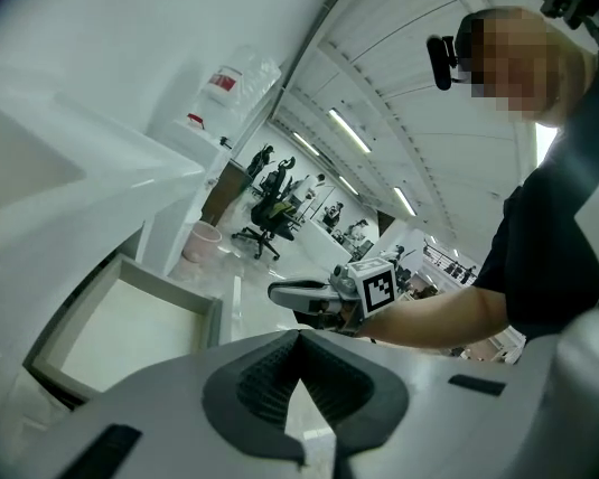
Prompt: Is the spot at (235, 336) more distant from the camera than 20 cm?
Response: Yes

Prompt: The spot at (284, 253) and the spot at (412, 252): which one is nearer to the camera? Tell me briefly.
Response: Closer: the spot at (284, 253)

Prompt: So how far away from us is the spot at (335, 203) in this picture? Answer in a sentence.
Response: It's 527 cm away.

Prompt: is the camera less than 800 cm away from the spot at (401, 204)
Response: Yes

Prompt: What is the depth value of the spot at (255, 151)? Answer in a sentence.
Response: It's about 494 cm away.

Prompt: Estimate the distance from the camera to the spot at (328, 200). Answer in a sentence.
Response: I'd estimate 522 cm.

